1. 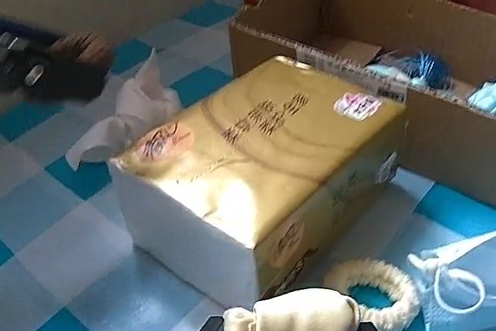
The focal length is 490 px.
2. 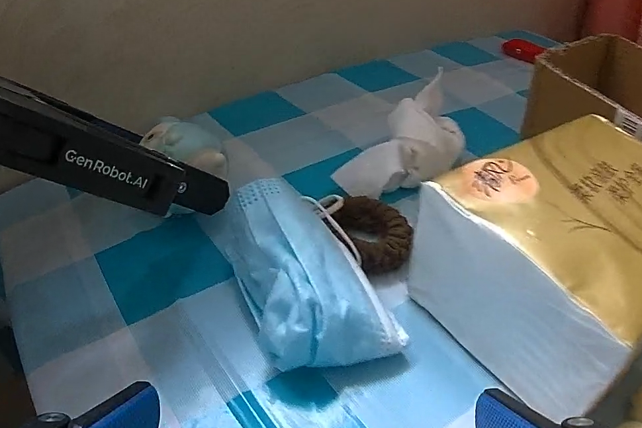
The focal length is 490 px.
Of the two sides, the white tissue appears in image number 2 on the right.
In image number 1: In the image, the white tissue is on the left.
